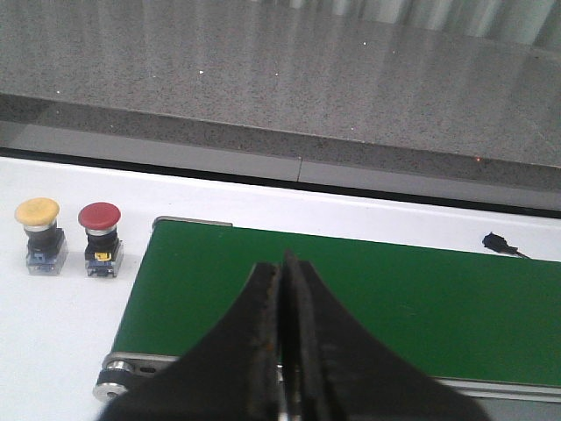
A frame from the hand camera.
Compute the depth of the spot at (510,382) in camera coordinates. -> I'd estimate 34.9 cm.
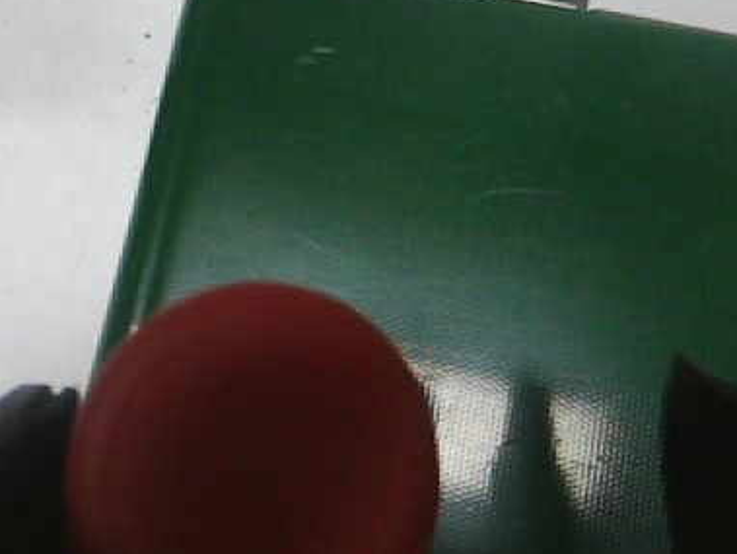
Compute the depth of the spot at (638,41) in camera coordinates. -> I'd estimate 18.3 cm.
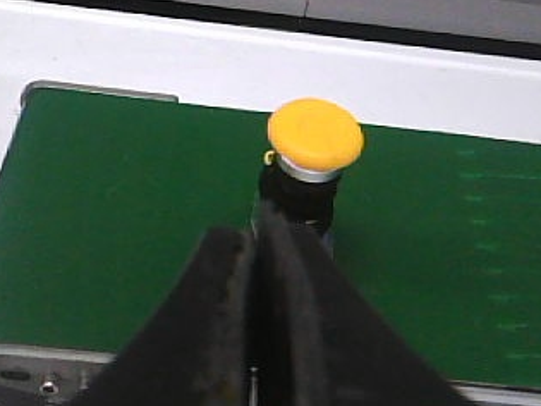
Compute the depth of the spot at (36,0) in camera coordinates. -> I'd estimate 59.3 cm.
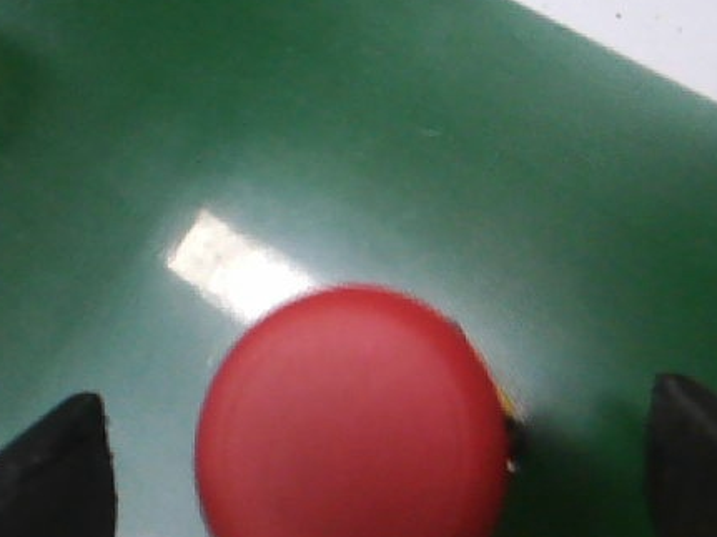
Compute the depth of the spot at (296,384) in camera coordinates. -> I'd estimate 10.3 cm.
